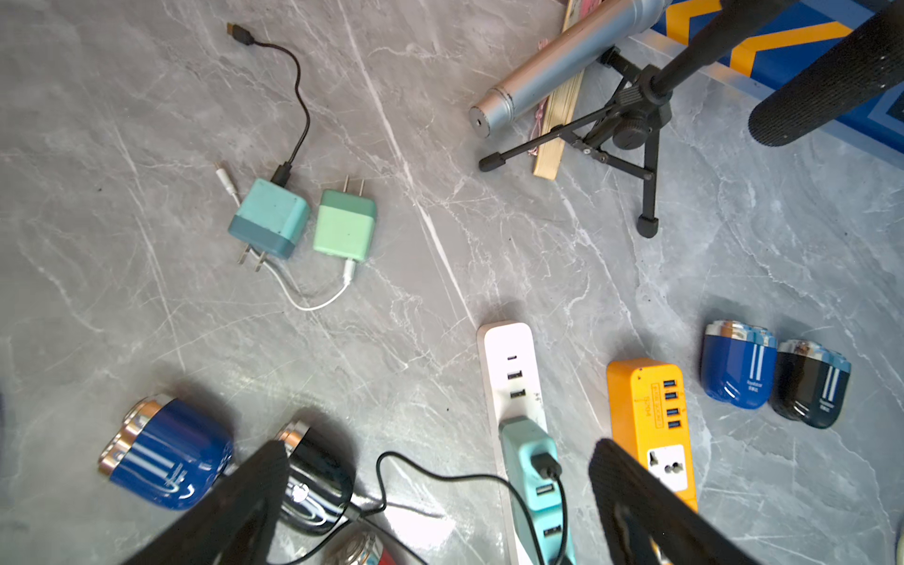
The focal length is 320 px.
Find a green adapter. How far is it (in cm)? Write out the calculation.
Location: (346, 214)
Edge pixels: (318, 212), (375, 224)
Apparent size = √((375 − 318)² + (224 − 212)²) = 58 px
True size ≈ 4.3 cm
Distance = focal length × true size / apparent size = 320 × 4.3 / 58 = 23.7 cm
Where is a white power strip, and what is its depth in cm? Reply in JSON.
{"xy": [504, 338], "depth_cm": 25.3}
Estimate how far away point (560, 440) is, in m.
0.280
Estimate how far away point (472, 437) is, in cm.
27.0
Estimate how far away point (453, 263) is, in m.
0.278
